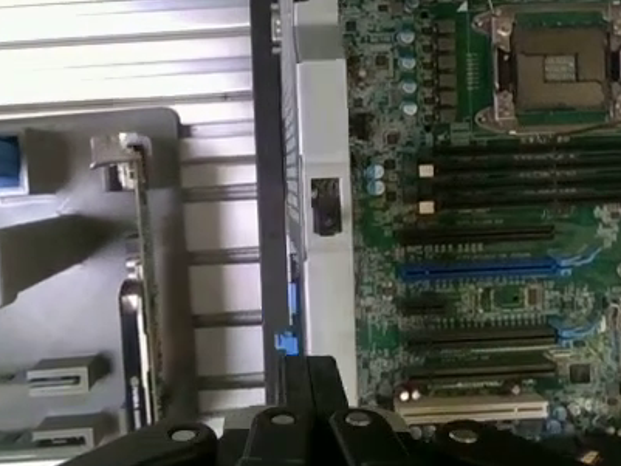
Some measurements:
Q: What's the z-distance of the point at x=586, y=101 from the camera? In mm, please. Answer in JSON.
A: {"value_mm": 365}
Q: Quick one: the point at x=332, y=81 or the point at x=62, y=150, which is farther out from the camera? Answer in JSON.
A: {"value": "point at x=62, y=150"}
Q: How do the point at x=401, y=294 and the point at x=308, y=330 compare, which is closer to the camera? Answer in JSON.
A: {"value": "point at x=308, y=330"}
